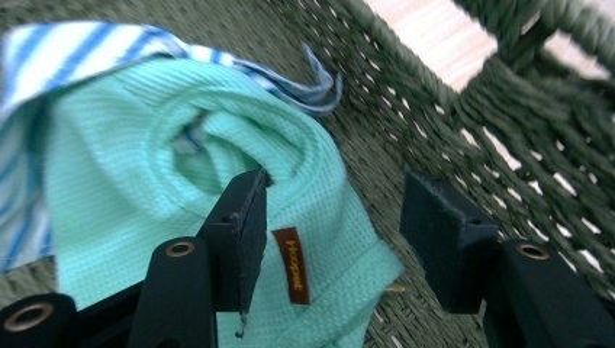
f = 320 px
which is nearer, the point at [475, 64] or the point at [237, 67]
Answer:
point at [237, 67]
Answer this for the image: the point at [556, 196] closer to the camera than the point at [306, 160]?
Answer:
Yes.
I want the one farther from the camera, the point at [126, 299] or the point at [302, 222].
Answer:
point at [302, 222]
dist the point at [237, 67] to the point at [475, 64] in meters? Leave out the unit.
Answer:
0.150
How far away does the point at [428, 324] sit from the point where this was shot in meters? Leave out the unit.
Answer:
0.149
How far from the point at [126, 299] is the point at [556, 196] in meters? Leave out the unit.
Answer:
0.119
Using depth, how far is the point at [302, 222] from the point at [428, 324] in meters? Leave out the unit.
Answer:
0.080
